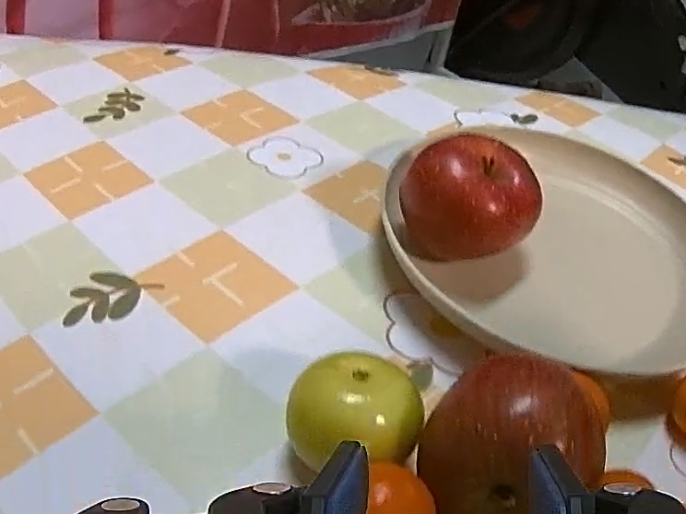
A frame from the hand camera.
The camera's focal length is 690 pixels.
farther of the beige plate and the checked flower cloth: the beige plate
true width of the bright red apple seen at 470,200: 7 centimeters
further back: the bright red apple seen at 470,200 or the large dull-red apple seen at 510,439: the bright red apple
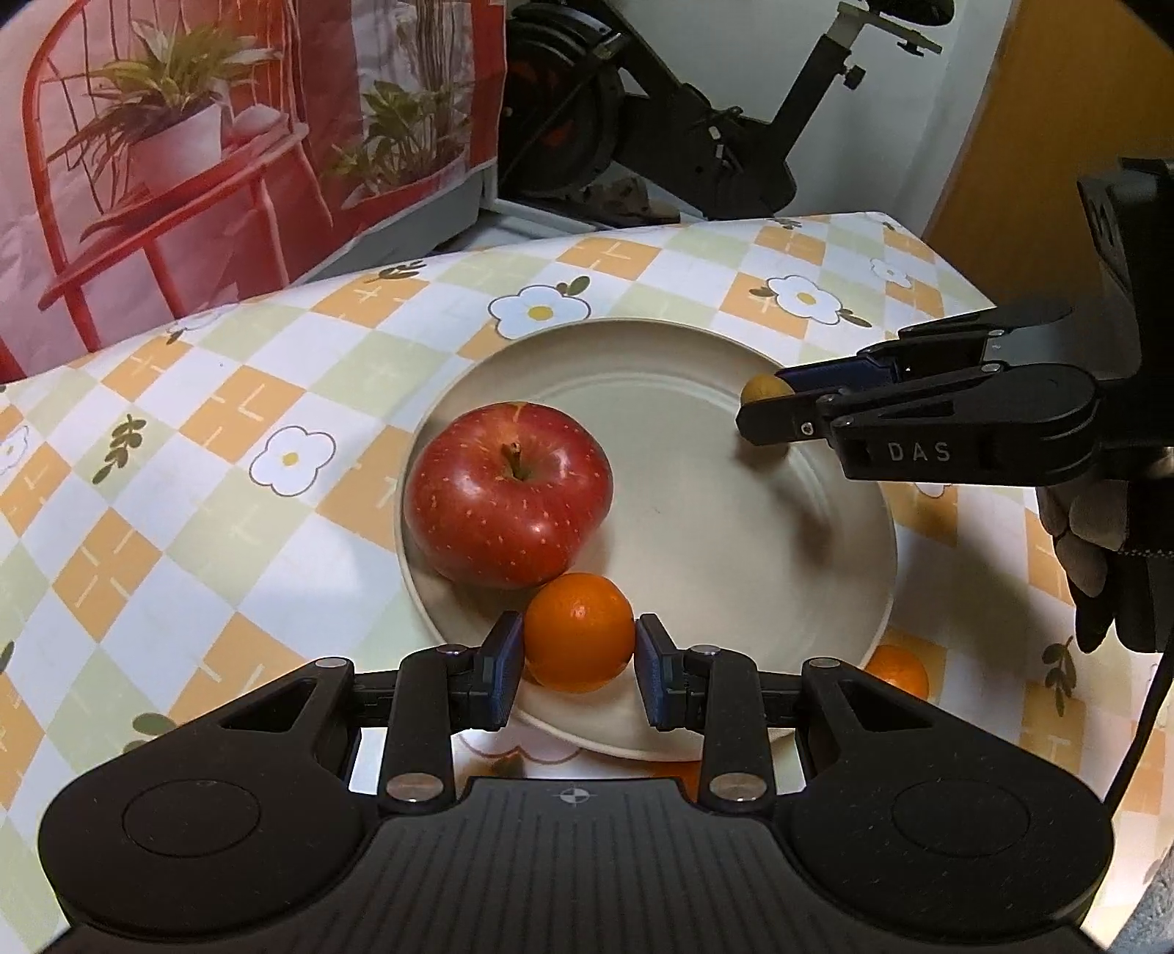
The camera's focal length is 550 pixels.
farther of the cream plate and the exercise bike: the exercise bike
true width of the red apple: 6 centimeters
further back: the red apple or the small yellow-brown fruit: the small yellow-brown fruit
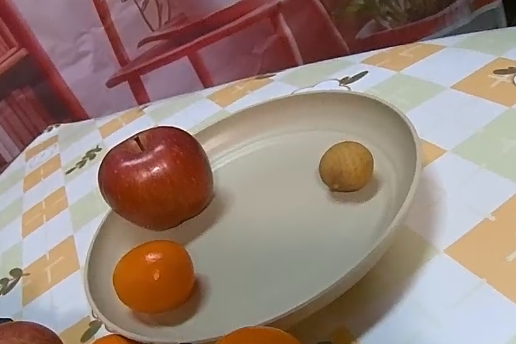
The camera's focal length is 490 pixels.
true width of the small brown fruit: 3 centimeters
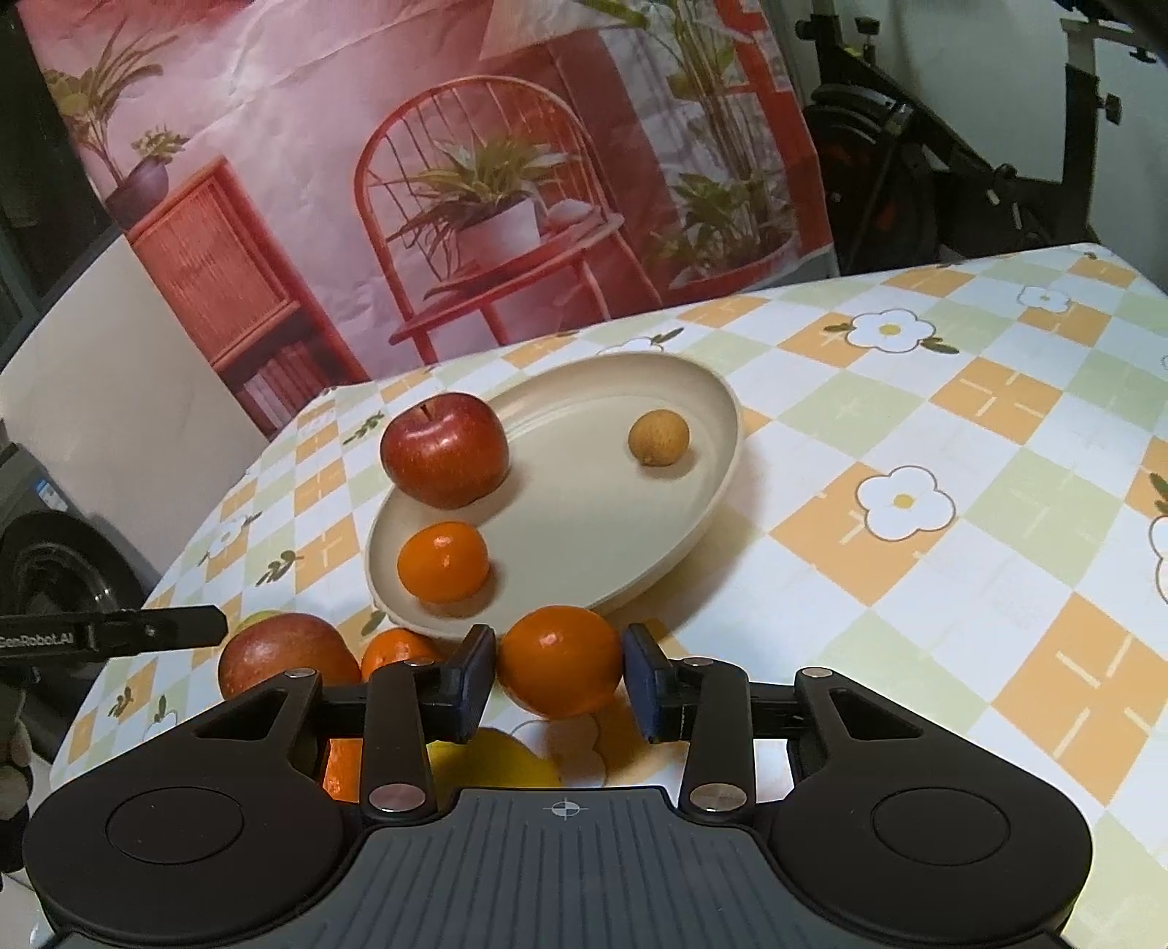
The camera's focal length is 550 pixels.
true width of the small brown longan: 3 centimeters
